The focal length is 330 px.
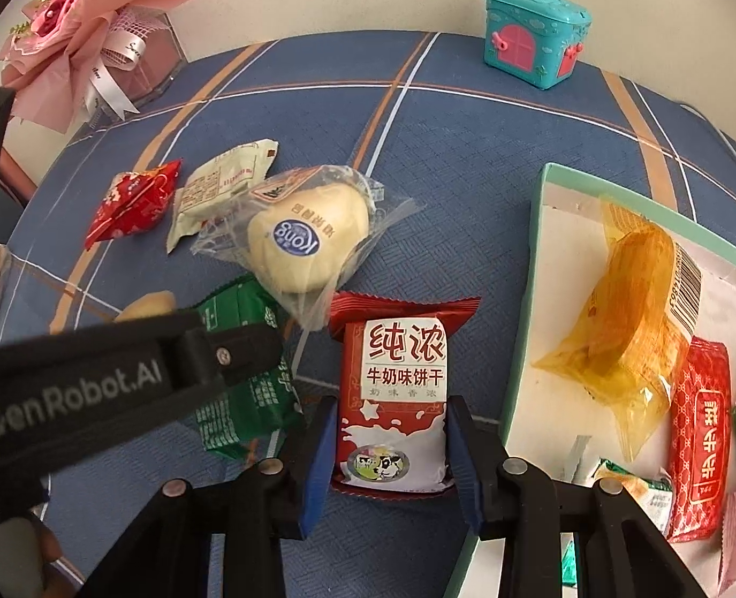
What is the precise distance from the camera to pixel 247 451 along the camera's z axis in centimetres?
13.4

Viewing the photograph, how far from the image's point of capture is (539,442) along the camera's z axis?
116 mm

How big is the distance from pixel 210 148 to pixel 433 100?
18.0 cm

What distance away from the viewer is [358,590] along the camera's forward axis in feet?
0.34

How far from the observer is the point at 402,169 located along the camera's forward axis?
0.605ft

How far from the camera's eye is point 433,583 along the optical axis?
0.328 ft

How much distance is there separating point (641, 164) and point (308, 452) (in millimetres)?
277

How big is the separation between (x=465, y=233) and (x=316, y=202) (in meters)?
0.08

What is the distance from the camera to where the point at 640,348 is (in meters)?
0.09

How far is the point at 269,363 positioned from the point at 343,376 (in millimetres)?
28

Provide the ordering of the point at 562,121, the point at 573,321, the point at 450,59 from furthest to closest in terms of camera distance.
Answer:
1. the point at 450,59
2. the point at 562,121
3. the point at 573,321

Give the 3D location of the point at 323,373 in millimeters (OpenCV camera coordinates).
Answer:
(-21, 33, 145)

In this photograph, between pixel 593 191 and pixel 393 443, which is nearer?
pixel 393 443

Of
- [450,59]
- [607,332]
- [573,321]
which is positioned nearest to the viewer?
[607,332]

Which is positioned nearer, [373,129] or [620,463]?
[620,463]

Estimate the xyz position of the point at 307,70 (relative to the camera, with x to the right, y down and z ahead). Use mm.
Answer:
(-62, -223, 261)

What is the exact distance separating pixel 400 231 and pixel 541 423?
115 mm

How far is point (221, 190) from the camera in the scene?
0.18 m

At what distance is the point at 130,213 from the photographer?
173mm

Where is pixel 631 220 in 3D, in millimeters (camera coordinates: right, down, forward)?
(123, -39, 115)

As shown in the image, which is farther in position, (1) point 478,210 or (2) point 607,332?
(1) point 478,210

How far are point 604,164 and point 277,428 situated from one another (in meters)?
0.25

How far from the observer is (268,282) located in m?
0.12
